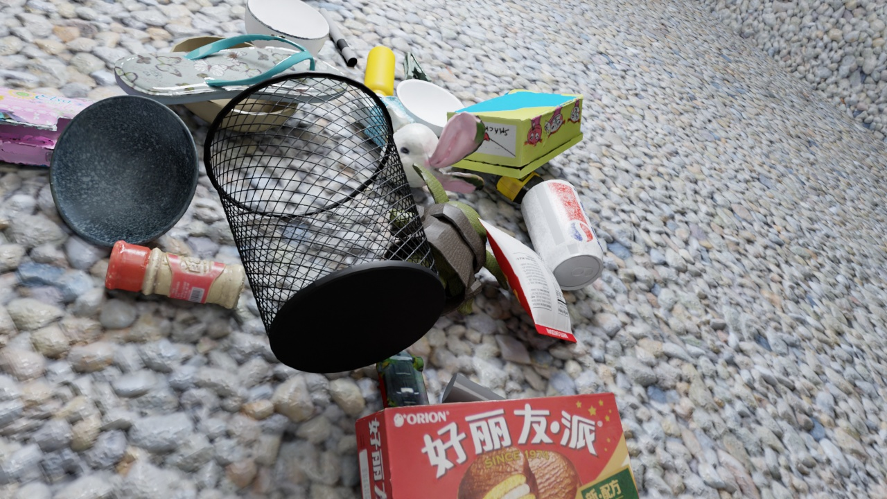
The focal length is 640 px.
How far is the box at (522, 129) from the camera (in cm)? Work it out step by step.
Edges: (447, 116), (581, 116)
Physical span ≈ 19.3 cm
Apparent span = 581 - 447 = 134 px
Distance from the camera = focal length × physical span / apparent span = 640 × 19.3 / 134 = 92.2 cm
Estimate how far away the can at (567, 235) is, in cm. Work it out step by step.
Edges: (538, 183), (585, 286)
Physical span ≈ 14.6 cm
Apparent span = √((585 - 538)² + (286 - 183)²) = 113 px
Distance from the camera = focal length × physical span / apparent span = 640 × 14.6 / 113 = 82.7 cm
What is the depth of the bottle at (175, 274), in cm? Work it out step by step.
Edges: (108, 261), (243, 288)
Physical span ≈ 11.9 cm
Apparent span = √((243 - 108)² + (288 - 261)²) = 138 px
Distance from the camera = focal length × physical span / apparent span = 640 × 11.9 / 138 = 55.2 cm
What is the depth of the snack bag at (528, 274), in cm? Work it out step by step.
Edges: (500, 230), (568, 341)
Physical span ≈ 14.7 cm
Apparent span = √((568 - 500)² + (341 - 230)²) = 130 px
Distance from the camera = focal length × physical span / apparent span = 640 × 14.7 / 130 = 72.4 cm
